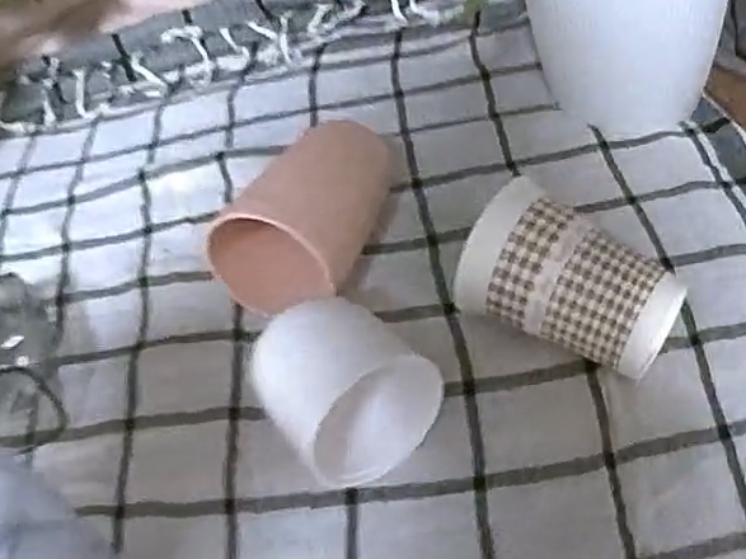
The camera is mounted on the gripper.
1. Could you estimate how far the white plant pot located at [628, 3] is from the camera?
384 mm
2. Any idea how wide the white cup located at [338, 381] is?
85 mm
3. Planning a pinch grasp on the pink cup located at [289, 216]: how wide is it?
67 mm
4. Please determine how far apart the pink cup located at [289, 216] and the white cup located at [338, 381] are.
103 mm
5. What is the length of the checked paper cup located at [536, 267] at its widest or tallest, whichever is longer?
98 mm
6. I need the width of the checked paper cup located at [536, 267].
55 mm
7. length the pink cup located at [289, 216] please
122 mm
